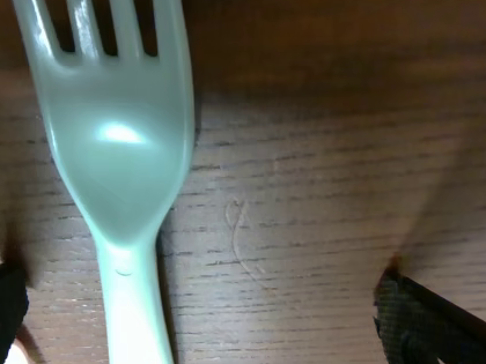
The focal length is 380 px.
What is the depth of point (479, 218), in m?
0.08
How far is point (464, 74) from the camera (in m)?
0.06
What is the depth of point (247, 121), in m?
0.07
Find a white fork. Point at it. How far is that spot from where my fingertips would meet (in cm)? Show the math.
Where the fingertips would meet: pixel (197, 299), depth ≈ 9.5 cm
White fork: pixel (115, 163), depth ≈ 6.8 cm
Ahead = object depth − fingertip depth = 6.8 − 9.5 = -2.7 cm
Right of the fingertips ≈ -1.5 cm
Down from the fingertips ≈ -3.4 cm
Total distance = √(ahead² + right² + down²) = √((-2.7)² + (-1.5)² + (-3.4)²) = 4.6 cm
